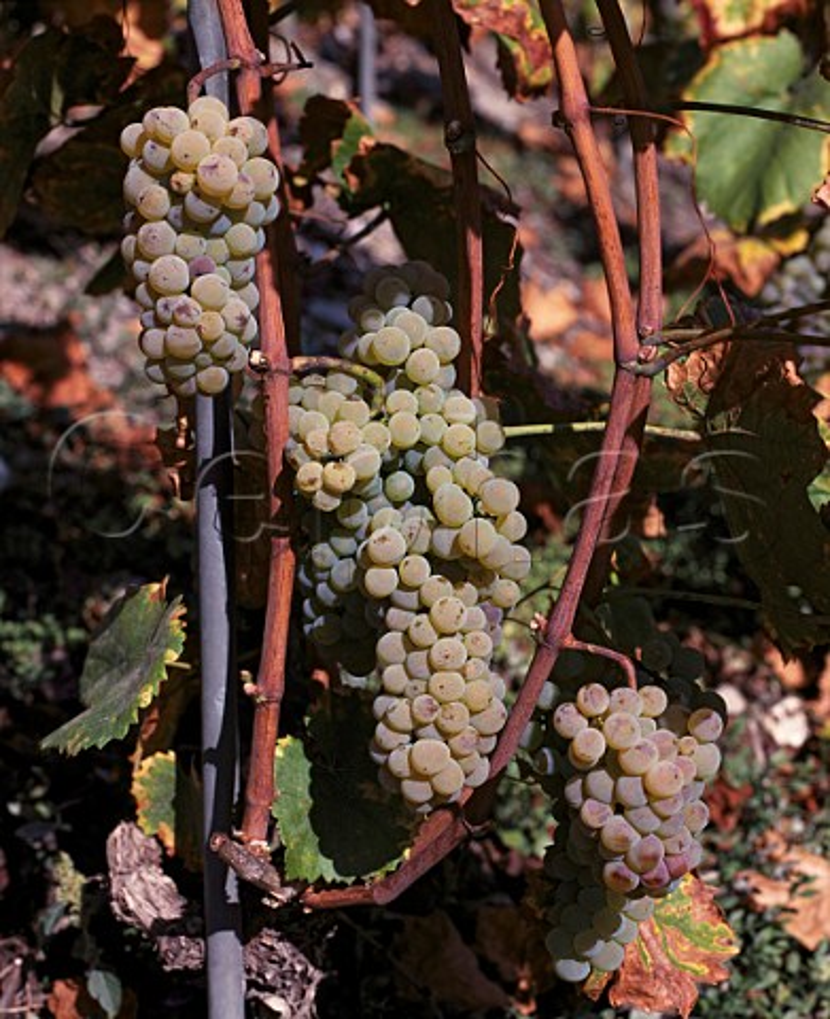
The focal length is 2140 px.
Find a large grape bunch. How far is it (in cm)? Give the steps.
Pixel: (410, 536)
Edges: (381, 272), (436, 803)
Size in the image = sqrt((436 - 381)^2 + (803 - 272)^2) = 534 px
Actual size: about 19.2 cm
Distance from the camera = focal length * actual size / size in the image = 2140 * 19.2 / 534 = 76.9 cm
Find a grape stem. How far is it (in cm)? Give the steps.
Pixel: (593, 427)
Edges: (504, 429), (699, 436)
Size in the image = sqrt((699 - 504)^2 + (436 - 429)^2) = 195 px
Actual size: about 7.6 cm
Distance from the camera = focal length * actual size / size in the image = 2140 * 7.6 / 195 = 83.4 cm
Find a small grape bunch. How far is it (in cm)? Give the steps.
Pixel: (629, 801)
Edges: (582, 977), (659, 688)
Size in the image = sqrt((659 - 582)^2 + (977 - 688)^2) = 299 px
Actual size: about 10.7 cm
Distance from the camera = focal length * actual size / size in the image = 2140 * 10.7 / 299 = 76.6 cm
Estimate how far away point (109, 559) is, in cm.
125.7
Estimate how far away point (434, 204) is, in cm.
96.2
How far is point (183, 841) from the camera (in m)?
0.913
